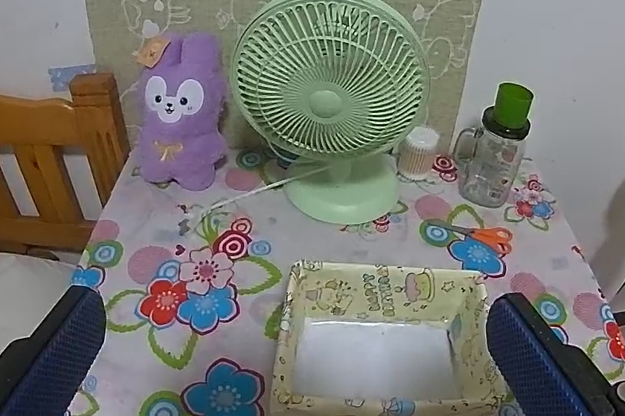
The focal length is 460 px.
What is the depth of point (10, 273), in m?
0.593
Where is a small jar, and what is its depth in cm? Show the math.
Pixel: (418, 152)
Edge pixels: (409, 177), (425, 126)
Apparent size = sqrt((425 - 409)^2 + (177 - 126)^2) = 53 px
Real size: about 8.5 cm
Depth = focal length * real size / apparent size = 460 * 8.5 / 53 = 73.8 cm
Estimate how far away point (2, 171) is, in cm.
79.6
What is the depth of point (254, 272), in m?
0.556
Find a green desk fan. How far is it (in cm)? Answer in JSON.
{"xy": [329, 100], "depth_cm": 46.7}
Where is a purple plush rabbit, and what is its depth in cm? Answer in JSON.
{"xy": [181, 115], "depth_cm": 62.7}
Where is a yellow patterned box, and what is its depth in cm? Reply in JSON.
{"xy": [382, 353], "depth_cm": 45.3}
